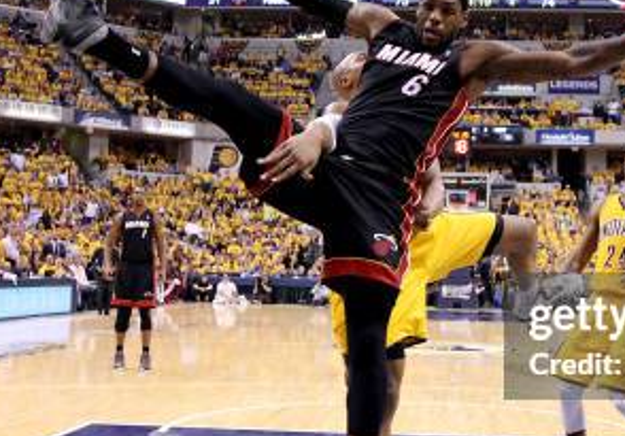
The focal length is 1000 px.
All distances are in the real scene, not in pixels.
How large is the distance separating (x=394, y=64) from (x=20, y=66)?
3383 cm

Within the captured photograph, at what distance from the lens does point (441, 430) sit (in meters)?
8.15

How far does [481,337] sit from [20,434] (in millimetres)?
12305

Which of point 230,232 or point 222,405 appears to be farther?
point 230,232

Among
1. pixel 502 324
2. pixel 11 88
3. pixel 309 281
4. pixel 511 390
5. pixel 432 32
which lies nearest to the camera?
pixel 432 32

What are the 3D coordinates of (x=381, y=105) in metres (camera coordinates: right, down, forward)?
(0.30, -0.49, 4.31)

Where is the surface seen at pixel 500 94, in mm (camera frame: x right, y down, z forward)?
(7554, -4945, 39366)

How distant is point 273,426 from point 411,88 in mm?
4602

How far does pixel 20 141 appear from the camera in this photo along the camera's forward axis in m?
37.6

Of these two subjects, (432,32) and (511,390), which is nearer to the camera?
(432,32)

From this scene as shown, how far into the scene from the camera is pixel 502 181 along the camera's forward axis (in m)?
36.1

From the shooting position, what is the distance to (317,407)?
9424 mm

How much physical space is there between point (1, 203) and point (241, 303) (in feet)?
24.0

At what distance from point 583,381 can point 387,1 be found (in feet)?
114

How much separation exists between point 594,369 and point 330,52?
122 ft

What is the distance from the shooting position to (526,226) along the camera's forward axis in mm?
5223

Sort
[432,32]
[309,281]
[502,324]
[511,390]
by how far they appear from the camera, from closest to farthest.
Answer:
[432,32], [511,390], [502,324], [309,281]

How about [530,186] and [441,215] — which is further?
[530,186]

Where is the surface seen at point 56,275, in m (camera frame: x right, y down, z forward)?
(-6.13, 1.37, 24.56)

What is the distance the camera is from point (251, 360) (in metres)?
13.6

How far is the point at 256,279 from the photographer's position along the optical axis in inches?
1163

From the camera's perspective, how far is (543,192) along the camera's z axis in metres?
36.0

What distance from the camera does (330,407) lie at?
9447mm
